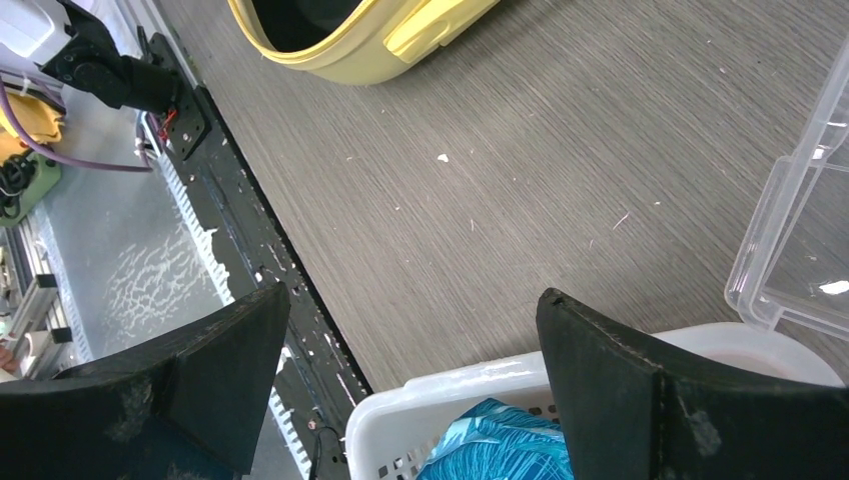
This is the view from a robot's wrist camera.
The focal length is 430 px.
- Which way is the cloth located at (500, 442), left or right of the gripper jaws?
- right
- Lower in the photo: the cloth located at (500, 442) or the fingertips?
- the cloth located at (500, 442)
